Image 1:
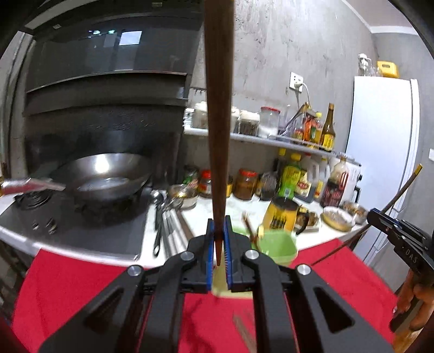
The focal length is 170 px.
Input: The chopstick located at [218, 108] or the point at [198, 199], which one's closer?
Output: the chopstick located at [218, 108]
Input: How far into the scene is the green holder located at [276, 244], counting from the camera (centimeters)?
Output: 32.4 centimeters
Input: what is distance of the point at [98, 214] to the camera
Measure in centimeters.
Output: 44.0 centimeters
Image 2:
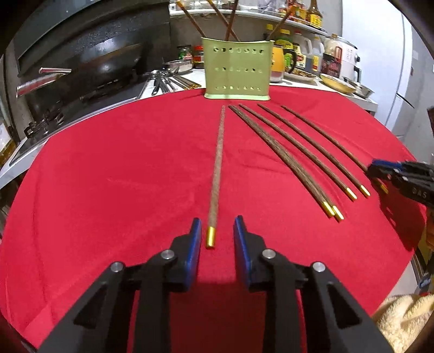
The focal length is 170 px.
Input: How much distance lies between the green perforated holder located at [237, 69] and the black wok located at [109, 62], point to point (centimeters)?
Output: 38.2 centimeters
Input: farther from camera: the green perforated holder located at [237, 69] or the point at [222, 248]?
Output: the green perforated holder located at [237, 69]
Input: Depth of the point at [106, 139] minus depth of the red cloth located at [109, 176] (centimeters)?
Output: 5.9 centimeters
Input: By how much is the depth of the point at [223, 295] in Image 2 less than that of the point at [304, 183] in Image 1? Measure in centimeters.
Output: 71.1 centimeters
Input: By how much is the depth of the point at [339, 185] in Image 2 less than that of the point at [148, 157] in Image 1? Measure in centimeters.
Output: 49.9 centimeters
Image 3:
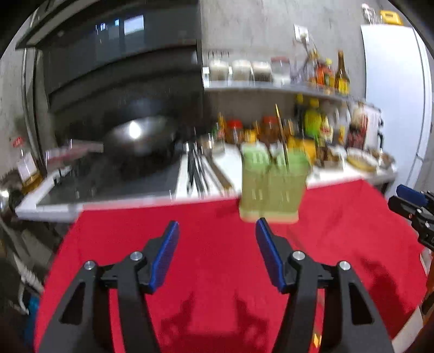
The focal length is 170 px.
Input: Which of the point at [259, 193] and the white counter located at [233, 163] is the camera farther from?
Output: the white counter located at [233, 163]
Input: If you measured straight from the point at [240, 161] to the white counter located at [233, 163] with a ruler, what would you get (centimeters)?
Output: 2.9 centimeters
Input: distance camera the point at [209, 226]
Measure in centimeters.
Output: 35.2 centimeters
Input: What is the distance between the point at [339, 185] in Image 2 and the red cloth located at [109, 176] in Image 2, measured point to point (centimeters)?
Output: 27.2 centimeters
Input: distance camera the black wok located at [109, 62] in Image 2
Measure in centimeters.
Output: 31.6 centimeters
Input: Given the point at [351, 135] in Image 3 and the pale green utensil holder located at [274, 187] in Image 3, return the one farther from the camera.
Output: the point at [351, 135] in Image 3
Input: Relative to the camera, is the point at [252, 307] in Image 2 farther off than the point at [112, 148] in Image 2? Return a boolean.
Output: false
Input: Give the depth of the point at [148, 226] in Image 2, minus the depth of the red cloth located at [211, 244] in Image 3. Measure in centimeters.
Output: -17.9 centimeters
